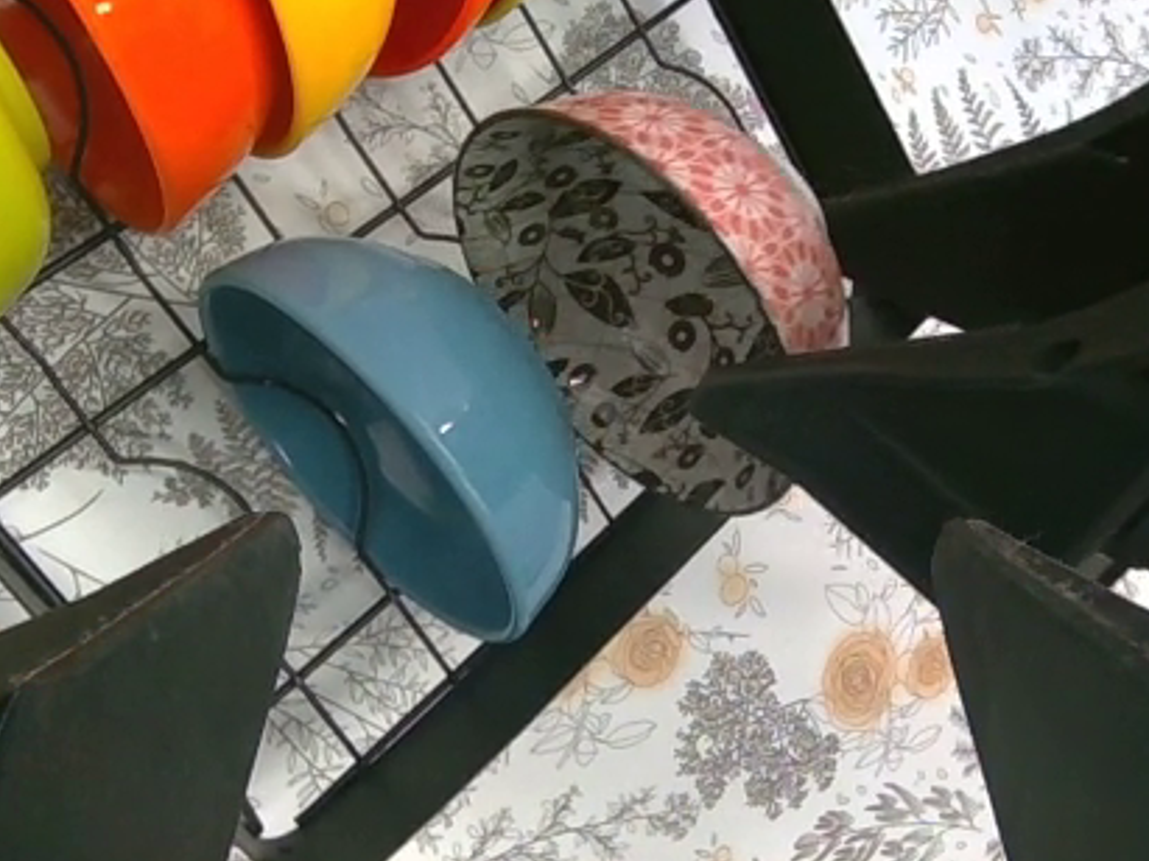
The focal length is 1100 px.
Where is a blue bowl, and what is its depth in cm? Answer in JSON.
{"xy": [406, 406], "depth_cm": 22.7}
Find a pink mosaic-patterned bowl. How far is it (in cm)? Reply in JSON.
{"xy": [636, 230], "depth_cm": 27.7}
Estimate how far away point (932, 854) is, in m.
0.475
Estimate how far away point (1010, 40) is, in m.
0.491
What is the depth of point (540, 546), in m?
0.255
